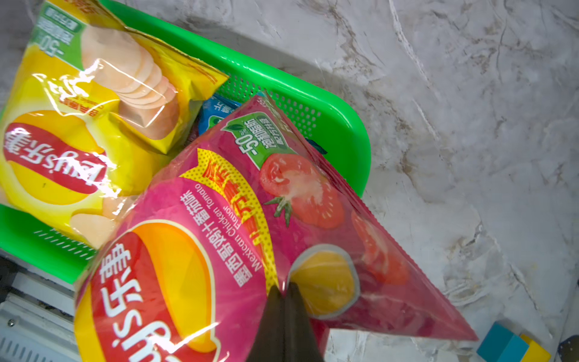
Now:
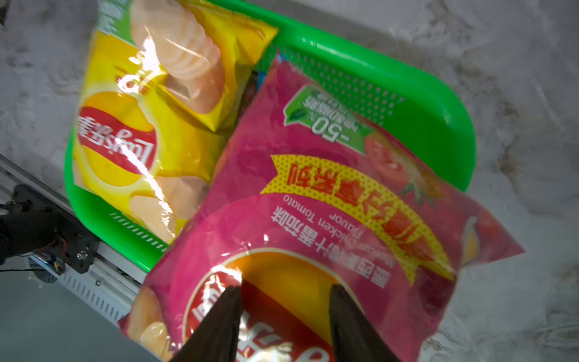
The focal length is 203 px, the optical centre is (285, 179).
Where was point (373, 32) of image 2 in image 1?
[302, 62]
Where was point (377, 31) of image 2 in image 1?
[305, 62]
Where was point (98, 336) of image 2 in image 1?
out of view
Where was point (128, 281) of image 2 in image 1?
[55, 315]
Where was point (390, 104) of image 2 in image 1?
[312, 118]
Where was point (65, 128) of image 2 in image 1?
out of view
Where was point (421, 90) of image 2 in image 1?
[330, 107]
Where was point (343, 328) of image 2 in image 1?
on the gripper
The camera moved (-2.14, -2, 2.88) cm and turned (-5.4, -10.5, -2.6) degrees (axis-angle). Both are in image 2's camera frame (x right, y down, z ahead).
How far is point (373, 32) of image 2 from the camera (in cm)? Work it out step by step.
Same point in image 1: (302, 62)
Lens distortion: small, but non-square pixels can throw off triangulation
Depth: about 25.7 cm
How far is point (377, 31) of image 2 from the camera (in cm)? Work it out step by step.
Same point in image 1: (305, 62)
Lens distortion: small, but non-square pixels can throw off triangulation
Depth: about 25.6 cm
